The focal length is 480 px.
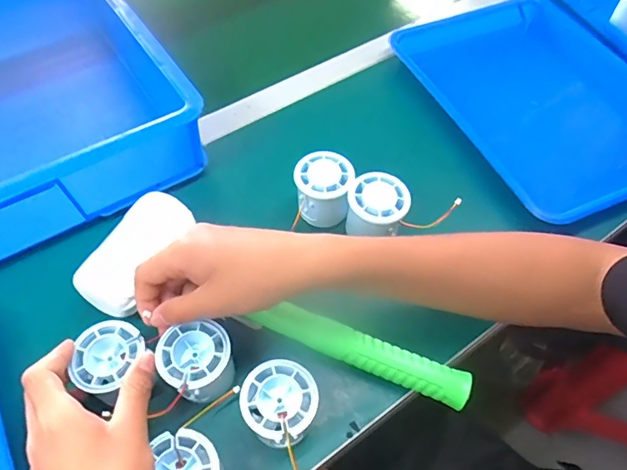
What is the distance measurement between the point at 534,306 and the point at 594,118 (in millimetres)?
419

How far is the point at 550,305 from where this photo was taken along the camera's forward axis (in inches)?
14.26

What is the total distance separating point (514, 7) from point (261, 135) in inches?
16.43

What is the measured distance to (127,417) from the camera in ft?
1.04

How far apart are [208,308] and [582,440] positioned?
1.04m

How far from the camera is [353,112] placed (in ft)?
1.94

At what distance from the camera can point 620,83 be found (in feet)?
2.00

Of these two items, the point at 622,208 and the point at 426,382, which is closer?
the point at 426,382

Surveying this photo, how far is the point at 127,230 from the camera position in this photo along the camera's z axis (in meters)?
0.43

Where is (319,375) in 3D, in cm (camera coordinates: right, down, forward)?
(0.5, 11.9, 40.8)

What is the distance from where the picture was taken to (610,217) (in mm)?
496

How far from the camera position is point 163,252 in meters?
0.35

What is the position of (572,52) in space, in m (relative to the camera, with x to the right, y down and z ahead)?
(0.347, -0.244, 0.645)

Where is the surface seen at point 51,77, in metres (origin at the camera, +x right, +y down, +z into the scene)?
(-0.334, -0.200, 0.614)

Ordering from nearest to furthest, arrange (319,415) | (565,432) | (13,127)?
(319,415)
(13,127)
(565,432)

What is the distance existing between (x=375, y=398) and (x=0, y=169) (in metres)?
0.46

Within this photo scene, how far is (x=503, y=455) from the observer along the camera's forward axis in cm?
52.0

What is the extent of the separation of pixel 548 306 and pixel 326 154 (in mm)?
236

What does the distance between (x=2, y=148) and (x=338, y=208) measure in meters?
0.39

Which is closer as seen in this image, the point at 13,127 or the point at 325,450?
the point at 325,450

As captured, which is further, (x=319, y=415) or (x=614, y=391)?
(x=614, y=391)

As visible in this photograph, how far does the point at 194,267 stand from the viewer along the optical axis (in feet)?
1.12

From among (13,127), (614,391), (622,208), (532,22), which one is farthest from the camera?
(614,391)
